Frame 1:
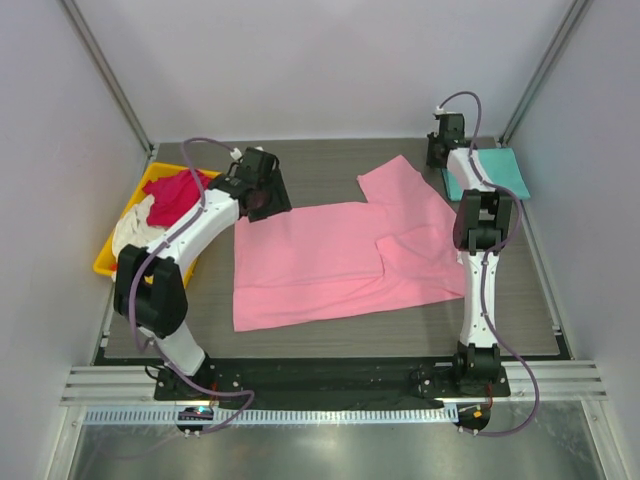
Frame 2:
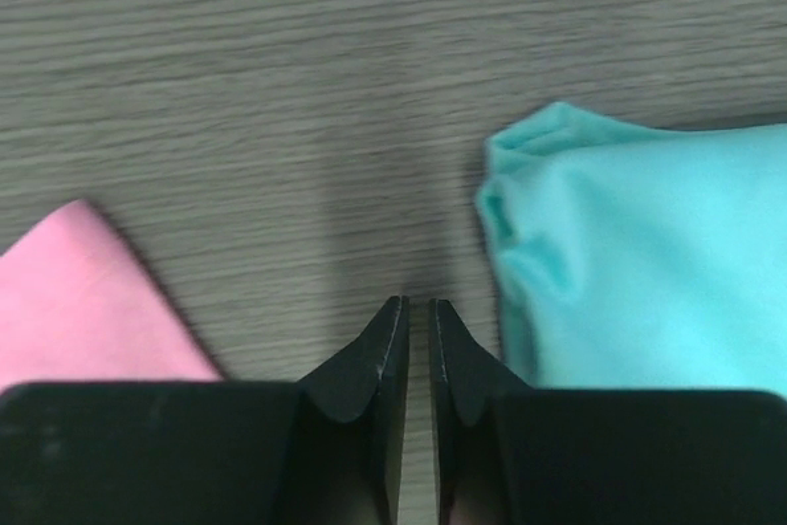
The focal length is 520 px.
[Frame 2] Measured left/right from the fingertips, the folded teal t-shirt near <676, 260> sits sixty-six millimetres right.
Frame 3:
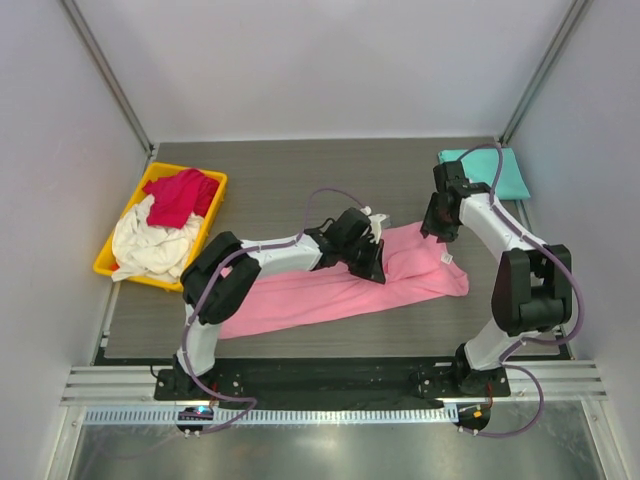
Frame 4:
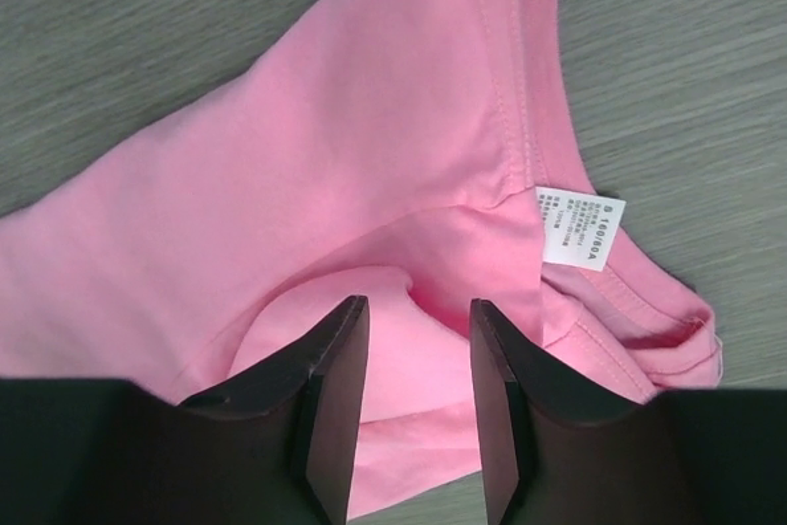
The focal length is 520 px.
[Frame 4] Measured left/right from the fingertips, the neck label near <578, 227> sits sixty-one millimetres right.
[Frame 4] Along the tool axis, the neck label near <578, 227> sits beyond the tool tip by fifty-two millimetres.
